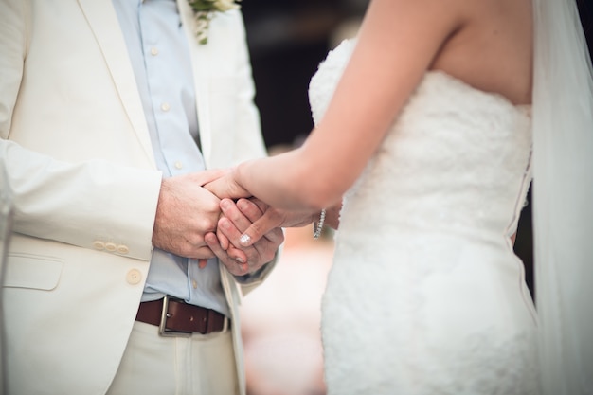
What depth would a depth sensor at the camera report for the silver belt buckle @ <164, 323> (centimetres)? Tell me briefly. Around 103.9 cm.
How much is the width of the silver belt buckle @ <164, 323> (centimetres)? Tell me briefly. Around 4.0 cm across.
the depth at the jacket pocket flap @ <32, 272> (centimetres)? Tell me briefly. Depth: 98.8 cm.
Tell me the distance between the silver belt buckle @ <164, 323> and the jacket pocket flap @ <32, 272>. Give it in centimetres. Tell me briefly. That's roughly 17.5 cm.
